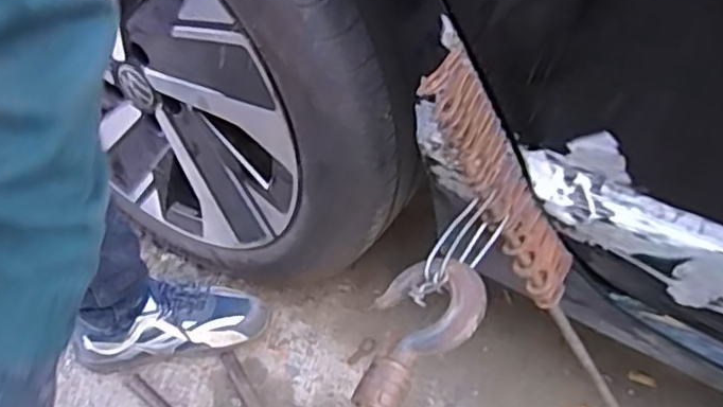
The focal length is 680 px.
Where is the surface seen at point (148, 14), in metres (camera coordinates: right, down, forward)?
(-0.221, -0.192, 0.703)

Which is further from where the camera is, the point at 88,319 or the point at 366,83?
the point at 88,319

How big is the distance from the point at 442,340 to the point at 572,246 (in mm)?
173

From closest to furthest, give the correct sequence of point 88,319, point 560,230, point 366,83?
point 560,230
point 366,83
point 88,319

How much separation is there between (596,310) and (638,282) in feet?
0.24

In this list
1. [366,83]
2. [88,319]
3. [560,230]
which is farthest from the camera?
[88,319]

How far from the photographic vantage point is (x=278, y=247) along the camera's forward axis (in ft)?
2.79

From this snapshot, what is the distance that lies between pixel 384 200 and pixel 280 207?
0.13 m

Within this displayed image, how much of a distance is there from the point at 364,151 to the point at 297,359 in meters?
0.40

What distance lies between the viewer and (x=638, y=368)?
0.94m

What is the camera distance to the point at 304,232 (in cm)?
79.3

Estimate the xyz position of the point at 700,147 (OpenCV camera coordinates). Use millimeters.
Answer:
(448, -68, 984)

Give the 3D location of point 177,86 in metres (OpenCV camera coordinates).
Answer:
(-0.208, -0.128, 0.755)

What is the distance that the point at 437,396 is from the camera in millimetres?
907

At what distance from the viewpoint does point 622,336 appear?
2.140 feet

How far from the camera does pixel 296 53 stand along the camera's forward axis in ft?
1.94

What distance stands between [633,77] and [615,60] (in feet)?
0.11

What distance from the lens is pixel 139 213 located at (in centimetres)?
99.3

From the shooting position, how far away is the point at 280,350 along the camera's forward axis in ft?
3.12

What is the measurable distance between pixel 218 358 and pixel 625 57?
70.0 centimetres

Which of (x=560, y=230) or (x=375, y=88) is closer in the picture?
(x=560, y=230)

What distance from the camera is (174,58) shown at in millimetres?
727
